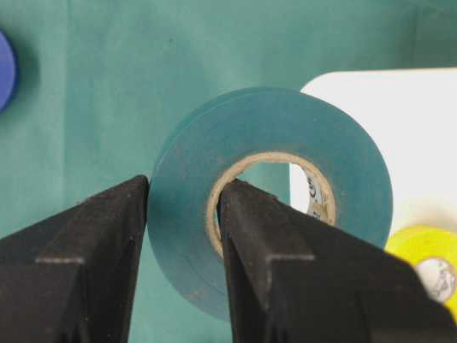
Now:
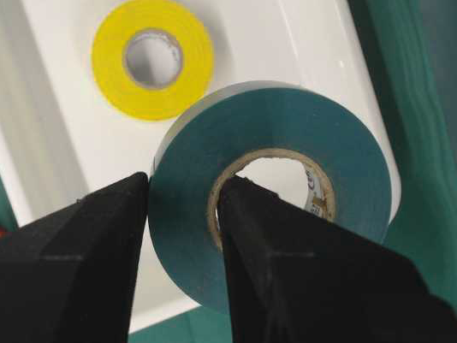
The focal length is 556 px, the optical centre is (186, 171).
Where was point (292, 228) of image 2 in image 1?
on the gripper
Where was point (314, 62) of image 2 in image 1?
out of view
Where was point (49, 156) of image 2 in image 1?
hidden
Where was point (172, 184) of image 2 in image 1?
moved
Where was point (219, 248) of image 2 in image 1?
moved
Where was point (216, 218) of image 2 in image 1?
moved
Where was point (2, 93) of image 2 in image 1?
hidden
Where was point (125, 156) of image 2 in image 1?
hidden
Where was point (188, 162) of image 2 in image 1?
moved
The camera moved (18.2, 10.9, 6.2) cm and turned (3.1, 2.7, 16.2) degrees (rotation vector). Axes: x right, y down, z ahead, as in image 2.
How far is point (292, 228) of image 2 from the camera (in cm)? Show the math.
Same point in image 1: it moves with the camera, so can't triangulate
Depth ≈ 10.5 cm
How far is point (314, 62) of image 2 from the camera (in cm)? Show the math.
Same point in image 1: out of view, so can't triangulate
Depth ≈ 35.9 cm
